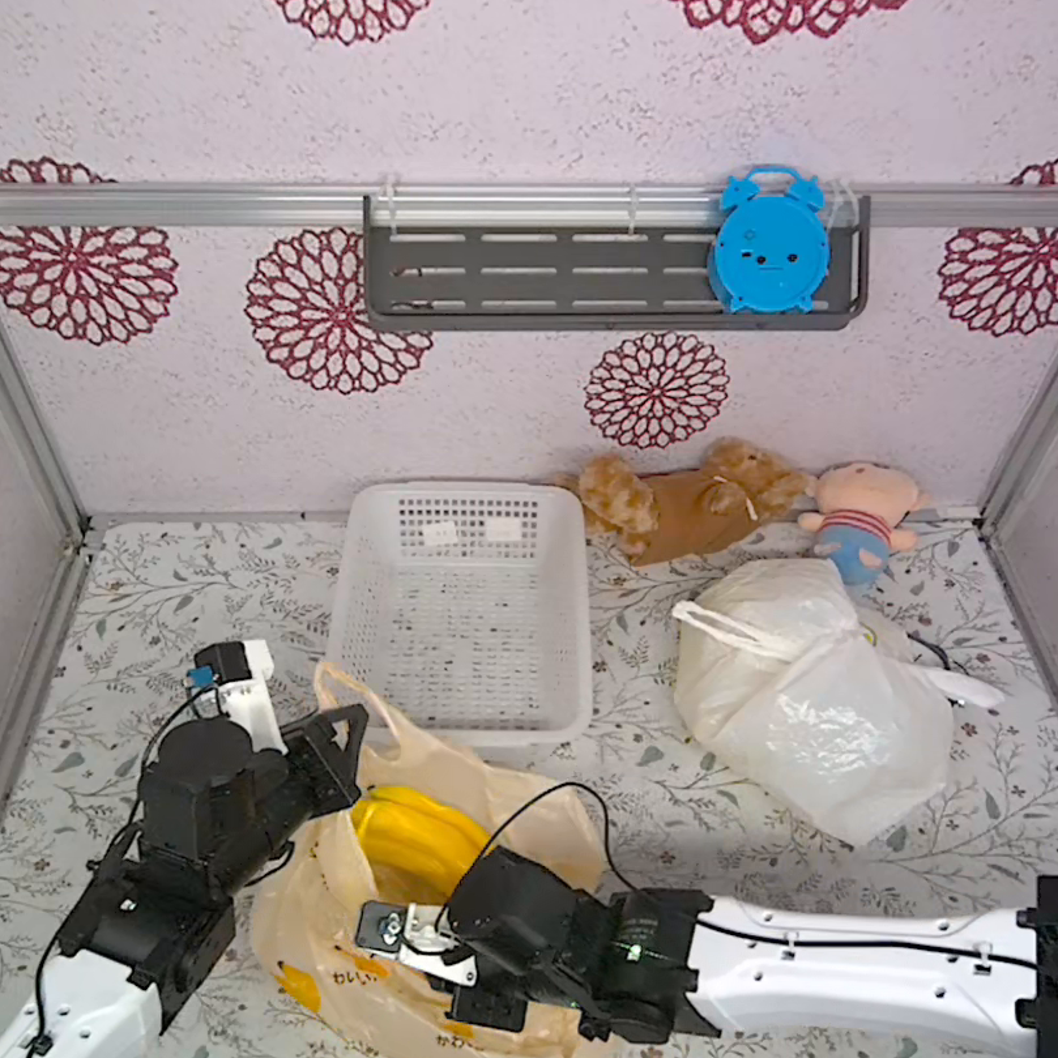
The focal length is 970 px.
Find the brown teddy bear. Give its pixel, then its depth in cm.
(651, 517), 110.6 cm
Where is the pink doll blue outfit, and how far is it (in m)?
(862, 511), 1.156 m
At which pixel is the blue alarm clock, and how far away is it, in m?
(771, 237), 0.919 m
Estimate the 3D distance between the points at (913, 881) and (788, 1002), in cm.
47.9
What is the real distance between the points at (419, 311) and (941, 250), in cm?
54.9
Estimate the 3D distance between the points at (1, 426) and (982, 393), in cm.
114.6
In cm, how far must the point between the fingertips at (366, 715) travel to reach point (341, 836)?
9.7
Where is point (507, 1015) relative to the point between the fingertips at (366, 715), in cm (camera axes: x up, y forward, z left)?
-20.8, -8.5, -11.3
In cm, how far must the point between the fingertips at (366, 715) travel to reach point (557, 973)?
28.1
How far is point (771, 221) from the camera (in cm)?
91.2
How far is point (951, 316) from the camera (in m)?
1.070
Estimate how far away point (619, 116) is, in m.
0.902
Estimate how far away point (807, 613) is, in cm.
95.0
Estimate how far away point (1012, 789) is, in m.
1.001
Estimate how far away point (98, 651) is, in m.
1.106
